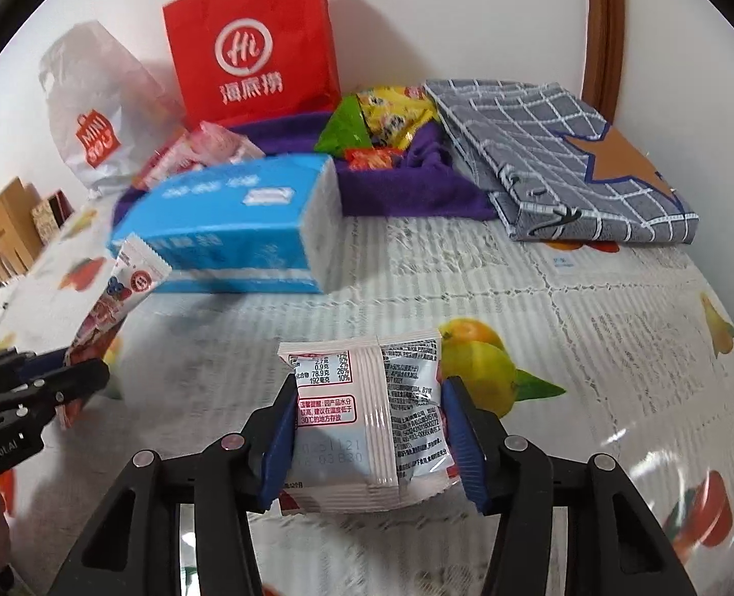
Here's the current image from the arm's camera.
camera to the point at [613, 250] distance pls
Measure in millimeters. The range from the camera to the point at [613, 250] is 198 millimeters.
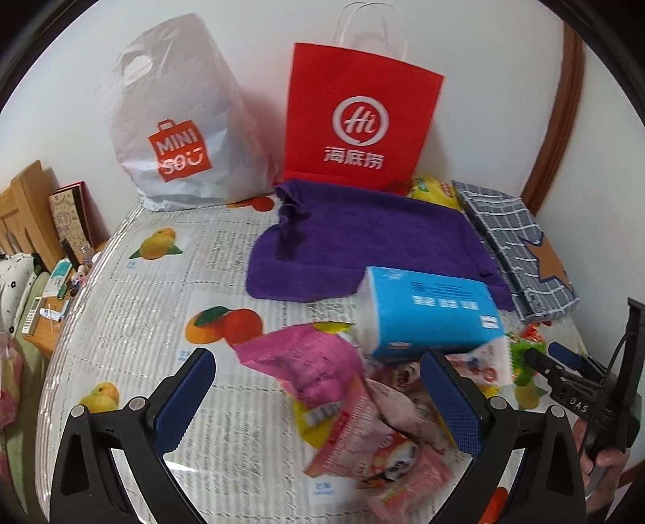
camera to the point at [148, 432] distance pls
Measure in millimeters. The range from the camera to the point at [148, 432] is 53 millimeters.
